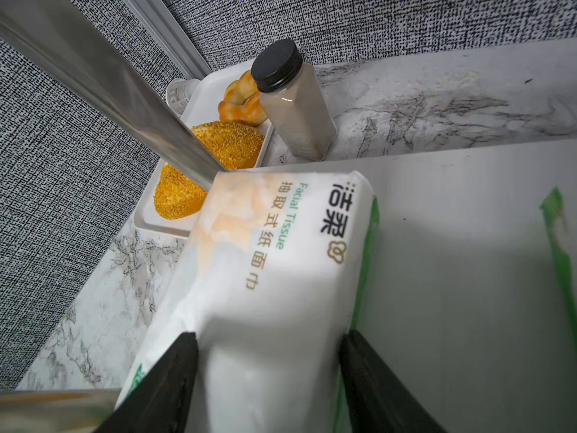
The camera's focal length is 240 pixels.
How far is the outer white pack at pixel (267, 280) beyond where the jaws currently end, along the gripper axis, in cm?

1.1 cm from the fingertips.

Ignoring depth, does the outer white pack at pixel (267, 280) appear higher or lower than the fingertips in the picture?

The outer white pack at pixel (267, 280) is higher in the picture.

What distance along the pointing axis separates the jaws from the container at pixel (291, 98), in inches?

6.3 in along the approach axis.

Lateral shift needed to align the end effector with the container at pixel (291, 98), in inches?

0.7 in to the right, approximately.

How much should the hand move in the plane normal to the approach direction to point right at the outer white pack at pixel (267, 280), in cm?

You'd move 0.1 cm to the left and 2.3 cm up.

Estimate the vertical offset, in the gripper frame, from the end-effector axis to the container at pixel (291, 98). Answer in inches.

The up/down move of the end effector in its own frame that lines it up with the container at pixel (291, 98) is 3.0 in up.

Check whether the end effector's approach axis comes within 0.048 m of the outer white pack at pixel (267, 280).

Yes

